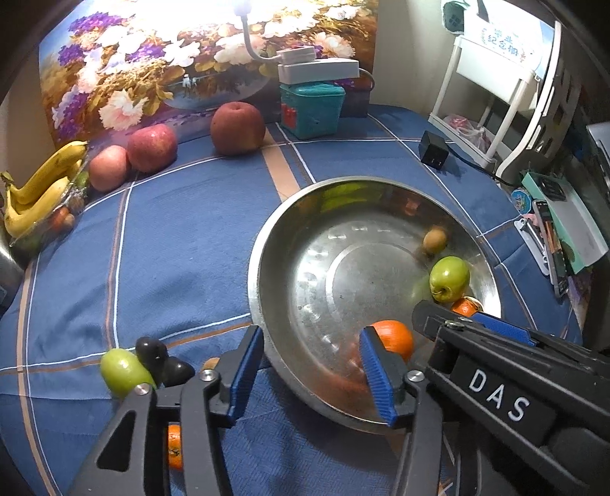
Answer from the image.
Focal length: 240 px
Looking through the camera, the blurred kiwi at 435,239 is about 0.211 m away.
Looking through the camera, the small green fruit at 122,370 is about 0.115 m away.
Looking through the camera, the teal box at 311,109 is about 0.273 m away.
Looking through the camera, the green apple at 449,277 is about 0.175 m away.
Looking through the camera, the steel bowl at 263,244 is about 0.176 m away.
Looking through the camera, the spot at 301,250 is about 0.211 m away.
